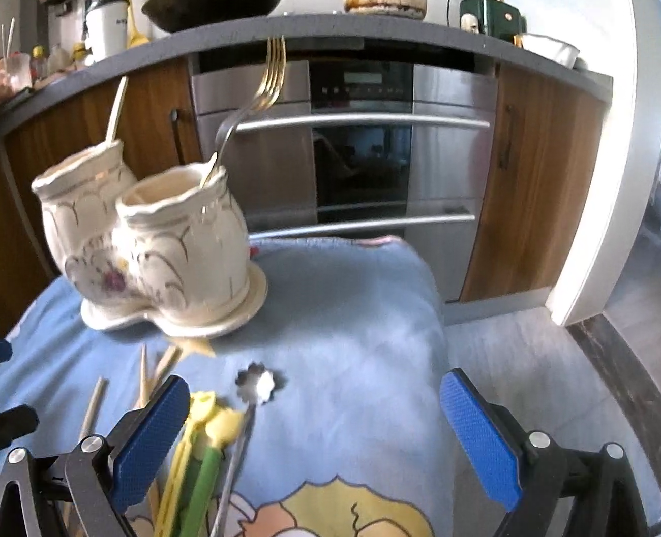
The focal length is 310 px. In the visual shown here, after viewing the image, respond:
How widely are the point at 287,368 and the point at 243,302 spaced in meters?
0.062

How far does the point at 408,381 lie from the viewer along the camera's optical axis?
0.629 feet

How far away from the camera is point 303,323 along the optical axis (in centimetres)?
23.9

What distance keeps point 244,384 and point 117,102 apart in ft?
0.777

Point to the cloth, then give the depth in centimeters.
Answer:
(357,319), 24.0 centimeters

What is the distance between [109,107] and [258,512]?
62.1 cm

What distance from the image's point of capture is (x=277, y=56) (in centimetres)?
17.7

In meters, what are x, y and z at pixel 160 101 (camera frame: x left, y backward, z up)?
(0.289, -0.430, 0.297)

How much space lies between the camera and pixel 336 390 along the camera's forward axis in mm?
189

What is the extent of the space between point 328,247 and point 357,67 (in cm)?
37.1

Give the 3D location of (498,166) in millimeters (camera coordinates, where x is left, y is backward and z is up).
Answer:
(-385, -617, 238)

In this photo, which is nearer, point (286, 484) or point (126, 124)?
point (286, 484)

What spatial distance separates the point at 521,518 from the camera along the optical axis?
0.039 m

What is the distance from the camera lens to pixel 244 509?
124mm

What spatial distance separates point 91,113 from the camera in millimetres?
396

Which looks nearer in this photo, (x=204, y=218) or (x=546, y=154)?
(x=204, y=218)

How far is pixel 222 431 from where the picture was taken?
16.2 centimetres

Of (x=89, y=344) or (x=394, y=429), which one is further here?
(x=89, y=344)
